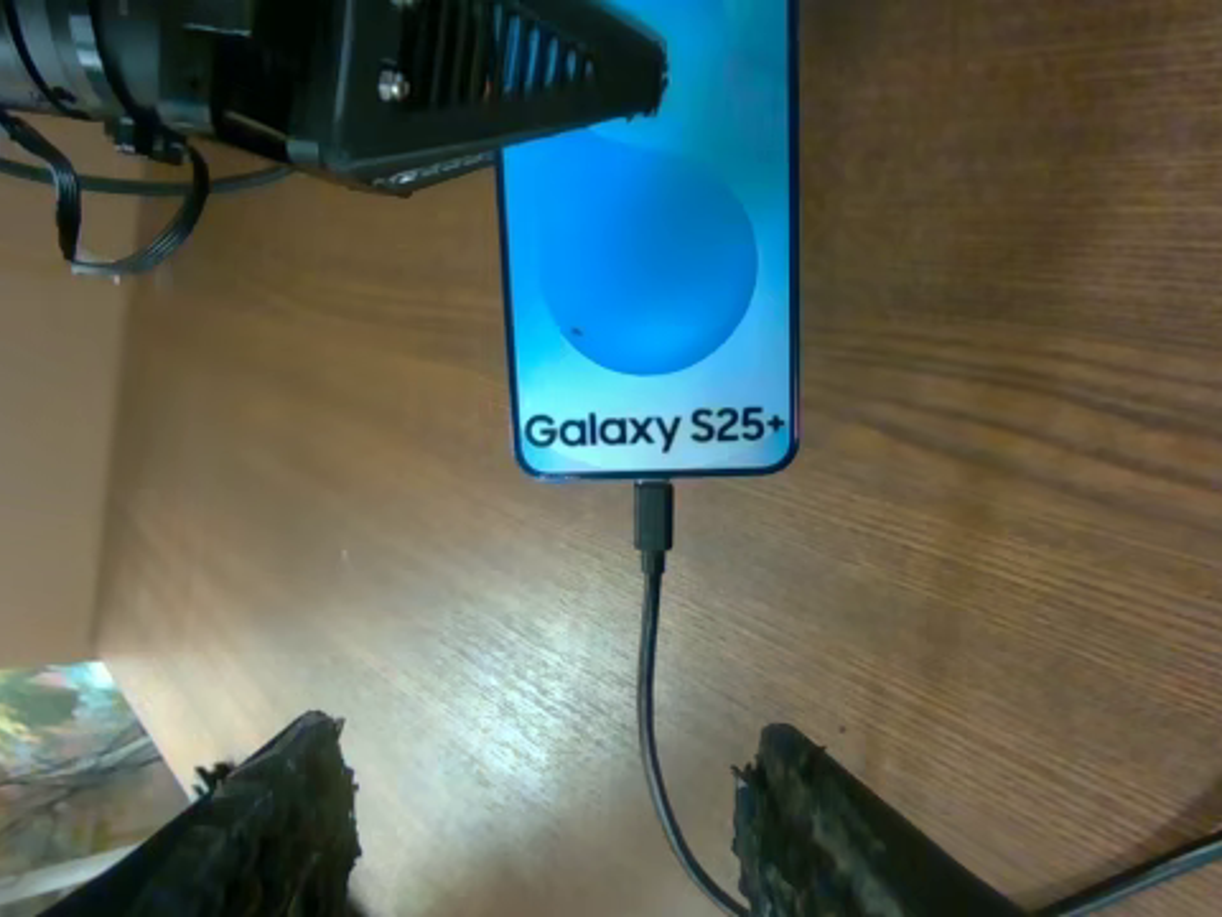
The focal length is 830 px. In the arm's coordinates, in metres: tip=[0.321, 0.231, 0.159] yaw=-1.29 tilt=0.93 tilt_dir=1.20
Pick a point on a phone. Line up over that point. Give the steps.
Phone: pixel (647, 202)
Where the gripper would land: (1033, 631)
Offset right in the picture ≈ -0.060 m
Offset up in the picture ≈ 0.107 m
Picture right, in the arm's axes = (cos(yaw), sin(yaw)) = (cos(-1.29), sin(-1.29)) = (0.277, -0.961)
Picture up, in the arm's axes = (-sin(yaw), cos(yaw)) = (0.961, 0.277)
Move = offset right × picture right + offset up × picture up = -0.060 × (0.277, -0.961) + 0.107 × (0.961, 0.277) = (0.086, 0.087) m
New position = tip + move = (0.321, 0.231) + (0.086, 0.087) = (0.407, 0.318) m
Distance to move = √(0.086² + 0.087²) = 0.122 m
Lined up before the move (within 0.02 m)? 0.122 ≥ 0.02, so no
